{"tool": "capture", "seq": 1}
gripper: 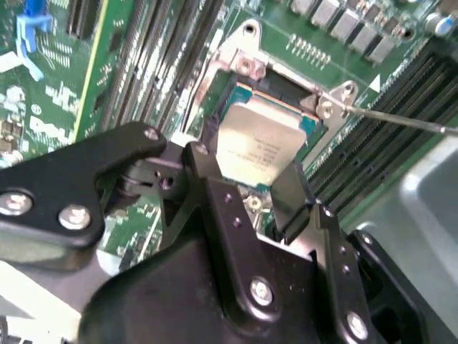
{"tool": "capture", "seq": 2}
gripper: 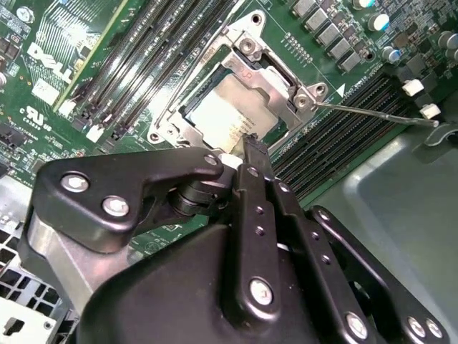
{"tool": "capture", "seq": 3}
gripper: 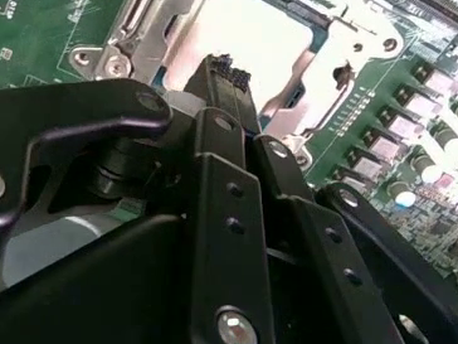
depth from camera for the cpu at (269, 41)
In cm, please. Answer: approx. 16.5 centimeters
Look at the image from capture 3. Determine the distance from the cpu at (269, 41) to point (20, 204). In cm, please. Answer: approx. 11.3 centimeters
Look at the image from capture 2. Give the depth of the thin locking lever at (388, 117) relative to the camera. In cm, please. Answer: approx. 12.6 centimeters
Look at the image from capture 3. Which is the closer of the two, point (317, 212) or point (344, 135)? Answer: point (317, 212)
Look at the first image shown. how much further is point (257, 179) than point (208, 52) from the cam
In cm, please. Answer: approx. 2.8 centimeters
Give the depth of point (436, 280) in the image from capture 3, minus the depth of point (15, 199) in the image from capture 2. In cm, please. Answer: -11.5 centimeters
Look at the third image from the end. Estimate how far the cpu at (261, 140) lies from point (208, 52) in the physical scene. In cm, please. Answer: approx. 4.9 centimeters
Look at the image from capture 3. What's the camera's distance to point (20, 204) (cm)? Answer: approx. 7.3 centimeters
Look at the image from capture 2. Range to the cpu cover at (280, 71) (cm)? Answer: approx. 16.3 centimeters
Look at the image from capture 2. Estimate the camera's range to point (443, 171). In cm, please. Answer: approx. 15.7 centimeters
